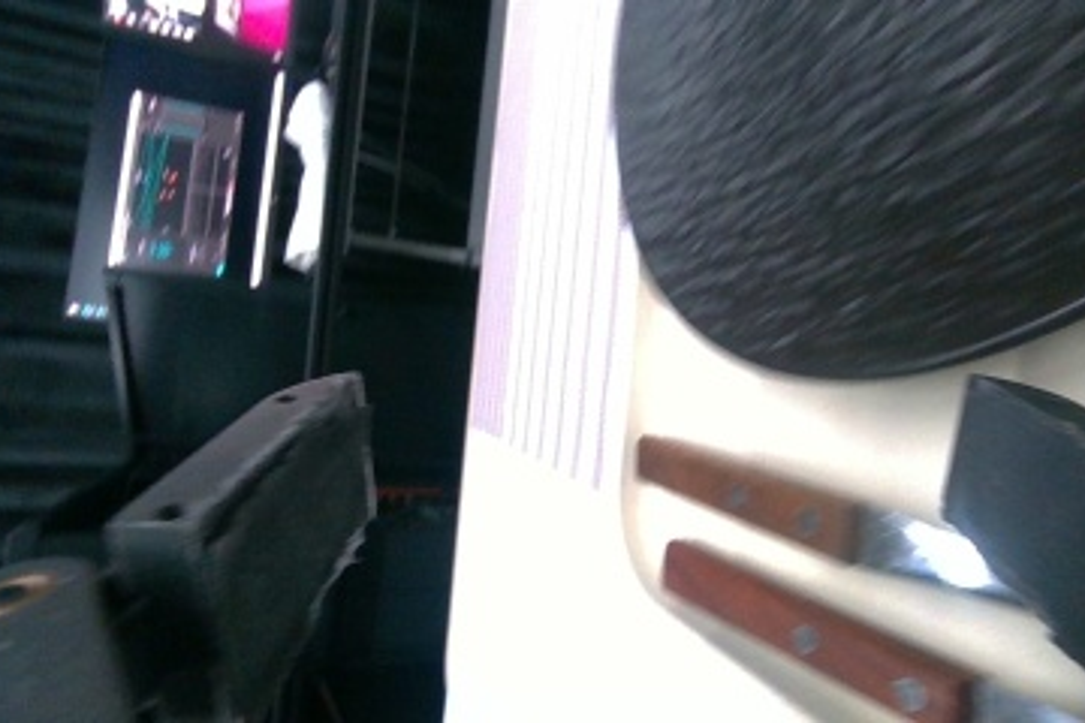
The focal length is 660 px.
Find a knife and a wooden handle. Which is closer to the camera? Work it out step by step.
Knife: pixel (917, 685), depth ≈ 12.0 cm
Wooden handle: pixel (800, 513), depth ≈ 14.4 cm
Depths: 12.0 < 14.4
Closer to the camera: knife
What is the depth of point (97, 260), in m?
1.336
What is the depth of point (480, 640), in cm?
40.0
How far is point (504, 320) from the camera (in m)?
0.404
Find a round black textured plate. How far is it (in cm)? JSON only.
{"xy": [920, 173], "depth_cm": 12.3}
